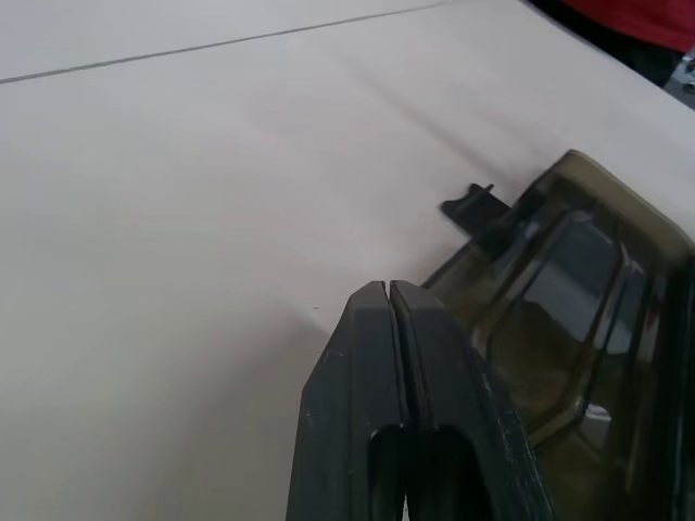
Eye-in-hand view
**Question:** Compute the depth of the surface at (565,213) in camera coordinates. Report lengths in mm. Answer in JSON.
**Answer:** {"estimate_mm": 189}

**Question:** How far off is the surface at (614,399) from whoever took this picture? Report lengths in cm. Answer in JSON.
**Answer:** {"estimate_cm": 12.7}

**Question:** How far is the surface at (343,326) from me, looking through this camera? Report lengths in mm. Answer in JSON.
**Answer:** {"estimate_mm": 76}

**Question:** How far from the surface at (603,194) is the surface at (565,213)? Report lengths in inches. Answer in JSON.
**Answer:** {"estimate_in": 1.5}

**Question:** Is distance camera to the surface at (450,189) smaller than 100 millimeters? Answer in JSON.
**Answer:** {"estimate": false}

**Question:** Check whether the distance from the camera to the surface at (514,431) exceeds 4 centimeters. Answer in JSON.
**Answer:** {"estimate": true}

